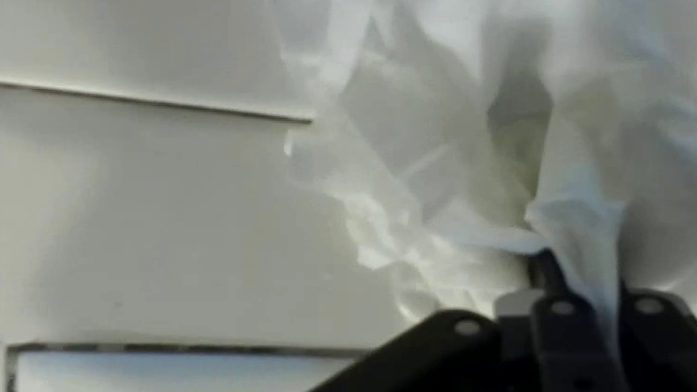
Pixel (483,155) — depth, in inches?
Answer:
Roughly 5.6 in
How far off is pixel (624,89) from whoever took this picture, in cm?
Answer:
Roughly 13.5 cm
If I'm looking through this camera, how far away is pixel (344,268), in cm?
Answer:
Roughly 16.8 cm
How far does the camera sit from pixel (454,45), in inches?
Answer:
Roughly 5.5 in
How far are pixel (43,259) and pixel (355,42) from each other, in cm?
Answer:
Roughly 8.3 cm
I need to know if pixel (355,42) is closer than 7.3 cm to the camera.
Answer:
No
